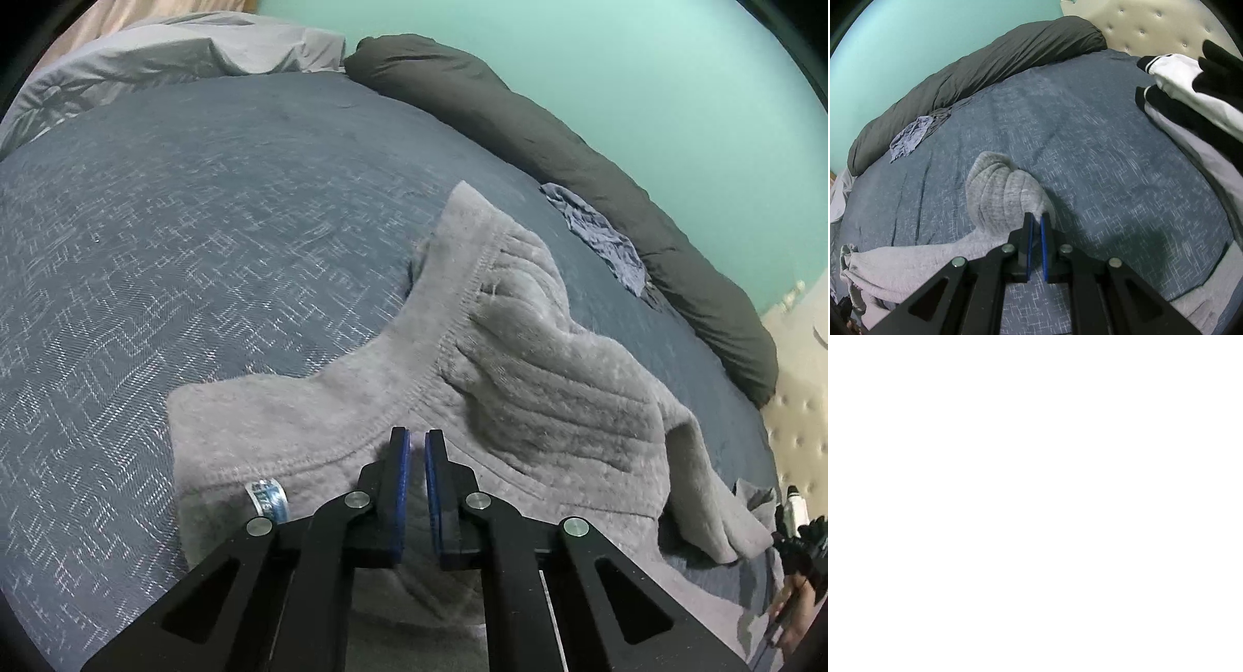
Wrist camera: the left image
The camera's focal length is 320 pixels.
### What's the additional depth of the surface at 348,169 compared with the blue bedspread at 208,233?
Approximately 5.1 inches

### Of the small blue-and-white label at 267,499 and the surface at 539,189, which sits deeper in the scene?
The surface at 539,189

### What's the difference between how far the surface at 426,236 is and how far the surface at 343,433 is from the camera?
Approximately 5.4 inches

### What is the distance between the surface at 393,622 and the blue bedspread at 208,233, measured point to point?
Approximately 8.7 inches

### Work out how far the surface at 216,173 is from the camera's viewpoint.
Approximately 7.6 inches

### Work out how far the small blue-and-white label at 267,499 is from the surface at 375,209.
Approximately 9.4 inches

